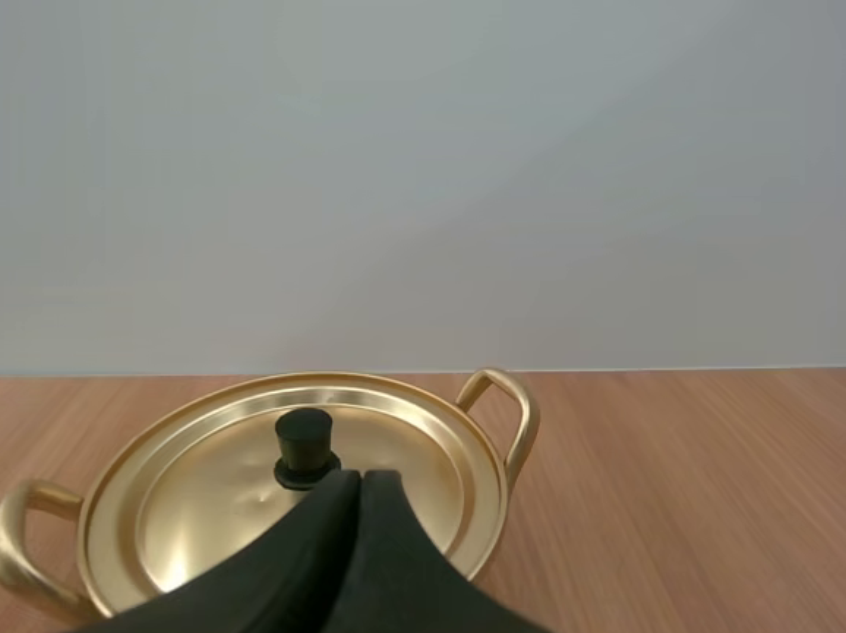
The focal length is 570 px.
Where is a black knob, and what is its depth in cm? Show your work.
Position in the image: (303, 430)
Endpoints: (280, 448), (330, 448)
Size in pixels = 330 - 280 = 50 px
Physical size ~ 1.9 cm
Depth = focal length * physical size / size in pixels = 570 * 1.9 / 50 = 21.7 cm
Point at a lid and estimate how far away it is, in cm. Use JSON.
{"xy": [196, 489], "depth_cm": 22.8}
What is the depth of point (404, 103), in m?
0.35
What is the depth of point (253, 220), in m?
0.38
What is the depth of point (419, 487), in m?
0.24
